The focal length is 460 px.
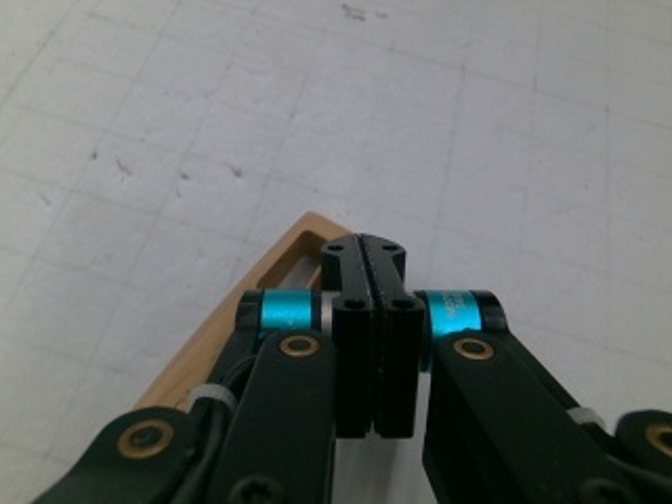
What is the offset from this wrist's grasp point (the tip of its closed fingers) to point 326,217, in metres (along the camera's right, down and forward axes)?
(-0.007, -0.017, 0.008)

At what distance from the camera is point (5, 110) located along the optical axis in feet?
0.40

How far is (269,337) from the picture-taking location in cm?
7.0

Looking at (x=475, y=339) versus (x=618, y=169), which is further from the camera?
(x=618, y=169)

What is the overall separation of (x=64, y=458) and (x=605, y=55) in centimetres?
20.1

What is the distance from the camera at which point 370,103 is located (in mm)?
140

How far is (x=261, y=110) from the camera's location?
0.437 ft

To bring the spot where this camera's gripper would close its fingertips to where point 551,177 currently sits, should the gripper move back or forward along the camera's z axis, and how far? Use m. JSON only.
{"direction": "forward", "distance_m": 0.024}

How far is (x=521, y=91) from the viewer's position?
15.0 centimetres

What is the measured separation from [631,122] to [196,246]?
0.14 metres

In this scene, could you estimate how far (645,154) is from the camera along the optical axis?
14.6 centimetres

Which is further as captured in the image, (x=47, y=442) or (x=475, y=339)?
(x=47, y=442)

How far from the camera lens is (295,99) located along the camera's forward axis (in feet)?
0.45

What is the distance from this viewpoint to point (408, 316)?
74 mm

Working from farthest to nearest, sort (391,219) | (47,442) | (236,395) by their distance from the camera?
(391,219), (47,442), (236,395)

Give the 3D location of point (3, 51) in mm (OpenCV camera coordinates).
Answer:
(-99, -59, 130)

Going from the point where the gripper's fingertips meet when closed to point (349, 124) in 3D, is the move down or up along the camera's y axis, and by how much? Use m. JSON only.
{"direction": "up", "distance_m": 0.045}

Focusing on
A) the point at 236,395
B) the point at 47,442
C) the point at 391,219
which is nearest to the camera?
the point at 236,395

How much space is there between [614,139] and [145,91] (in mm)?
145

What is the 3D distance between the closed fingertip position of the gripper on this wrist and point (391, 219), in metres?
0.02

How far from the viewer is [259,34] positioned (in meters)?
0.14

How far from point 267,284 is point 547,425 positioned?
67mm

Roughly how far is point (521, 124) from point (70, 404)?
5.71 inches

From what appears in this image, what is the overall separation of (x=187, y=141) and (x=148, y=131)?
12 millimetres

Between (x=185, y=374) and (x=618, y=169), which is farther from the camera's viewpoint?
(x=618, y=169)

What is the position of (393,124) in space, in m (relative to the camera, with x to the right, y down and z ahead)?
(0.017, -0.038, 0.138)

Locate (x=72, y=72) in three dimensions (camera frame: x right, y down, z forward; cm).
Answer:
(-7.8, -5.3, 13.0)
